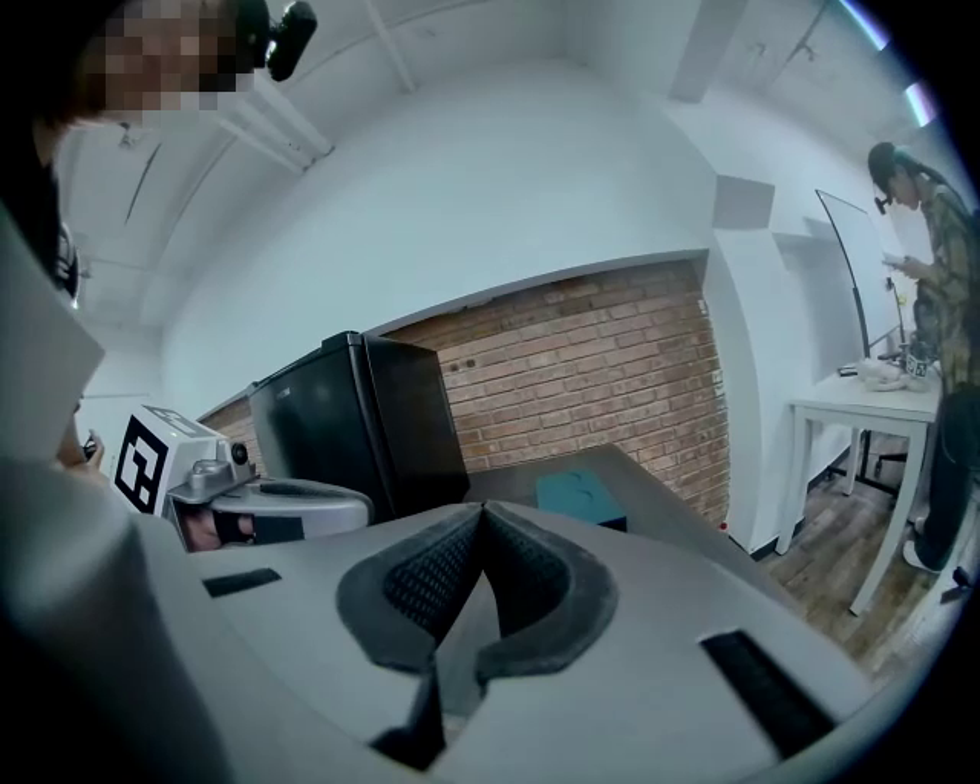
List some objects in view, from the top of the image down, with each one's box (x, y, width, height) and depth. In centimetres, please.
black mini fridge: [250, 332, 219, 190]; 37.7 cm
teal box: [536, 472, 90, 59]; 44.5 cm

